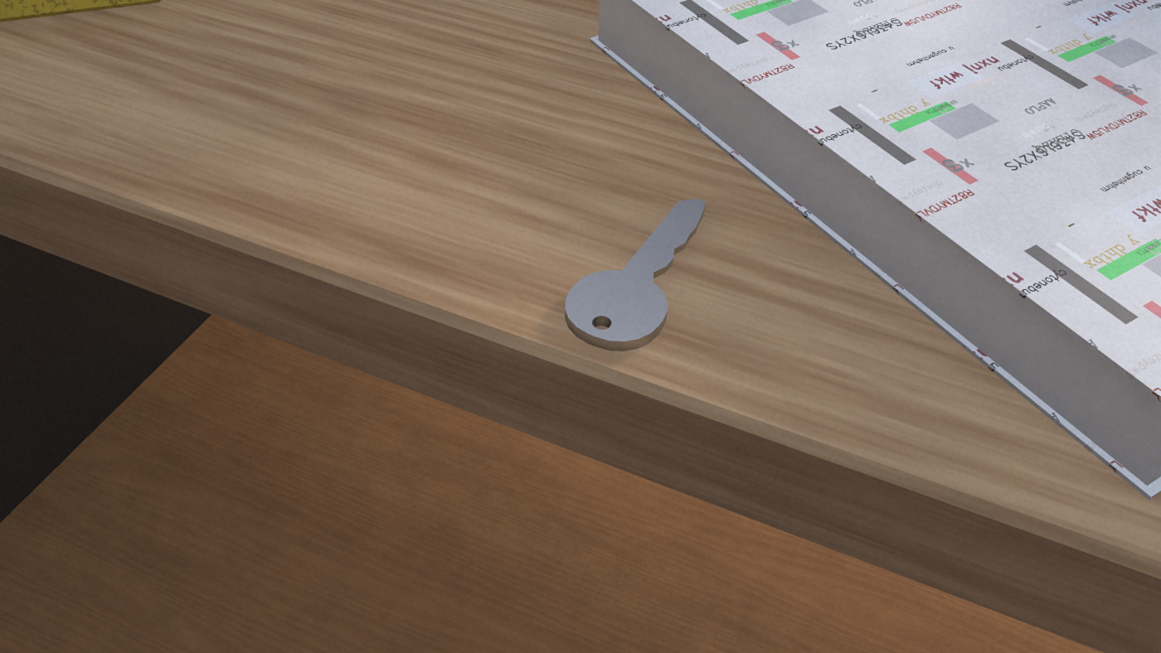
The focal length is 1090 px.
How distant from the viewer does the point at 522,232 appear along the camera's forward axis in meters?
0.247

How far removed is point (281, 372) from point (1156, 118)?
110.8 centimetres

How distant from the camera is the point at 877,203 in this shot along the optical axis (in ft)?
0.763

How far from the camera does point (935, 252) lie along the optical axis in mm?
223

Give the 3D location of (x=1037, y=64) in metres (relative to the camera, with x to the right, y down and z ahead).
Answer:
(0.110, -0.063, 0.263)

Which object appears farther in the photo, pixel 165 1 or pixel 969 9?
pixel 165 1

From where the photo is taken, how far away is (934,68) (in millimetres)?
261

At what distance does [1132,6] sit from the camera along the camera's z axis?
0.284 m

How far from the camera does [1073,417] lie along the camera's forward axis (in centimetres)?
20.8

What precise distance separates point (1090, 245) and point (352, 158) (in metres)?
0.165

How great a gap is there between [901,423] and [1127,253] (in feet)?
0.185

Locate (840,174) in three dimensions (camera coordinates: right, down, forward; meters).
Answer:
(0.057, -0.033, 0.239)

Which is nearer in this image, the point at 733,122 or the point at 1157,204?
the point at 1157,204

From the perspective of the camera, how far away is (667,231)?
24.5 centimetres

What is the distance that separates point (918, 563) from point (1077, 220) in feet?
0.251

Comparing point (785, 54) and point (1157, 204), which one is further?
point (785, 54)

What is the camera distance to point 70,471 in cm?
114.1
